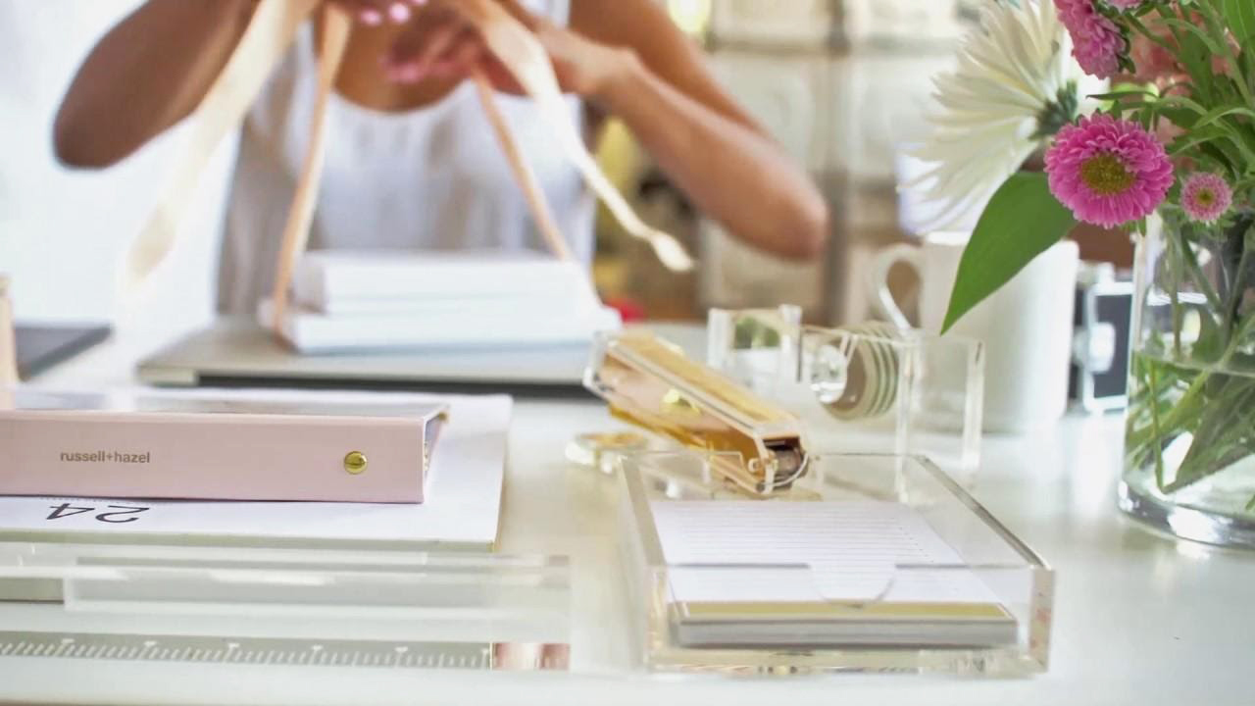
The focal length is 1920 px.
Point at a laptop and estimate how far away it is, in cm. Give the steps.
Position in the image: (361, 371)
Endpoints: (146, 360), (582, 375)
Apparent size = sqrt((582 - 146)^2 + (375 - 360)^2) = 436 px
Actual size ≈ 26.7 cm
Depth = focal length * actual size / apparent size = 1920 * 26.7 / 436 = 117.6 cm
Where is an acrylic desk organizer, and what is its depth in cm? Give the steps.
Position in the image: (852, 576)
Endpoints: (623, 549), (1052, 598)
Apparent size = sqrt((1052 - 623)^2 + (598 - 549)^2) = 432 px
Actual size ≈ 17.0 cm
Depth = focal length * actual size / apparent size = 1920 * 17.0 / 432 = 75.6 cm
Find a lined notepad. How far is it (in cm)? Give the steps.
Position in the image: (820, 577)
Endpoints: (664, 554), (1013, 620)
Apparent size = sqrt((1013 - 664)^2 + (620 - 554)^2) = 355 px
Actual size ≈ 13.9 cm
Depth = focal length * actual size / apparent size = 1920 * 13.9 / 355 = 75.2 cm
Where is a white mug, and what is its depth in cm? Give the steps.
Position in the image: (996, 323)
Endpoints: (891, 245), (1067, 383)
Apparent size = sqrt((1067 - 891)^2 + (383 - 245)^2) = 224 px
Actual size ≈ 12.7 cm
Depth = focal length * actual size / apparent size = 1920 * 12.7 / 224 = 108.9 cm
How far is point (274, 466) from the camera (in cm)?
85.2
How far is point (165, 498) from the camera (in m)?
0.852
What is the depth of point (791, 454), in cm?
89.1
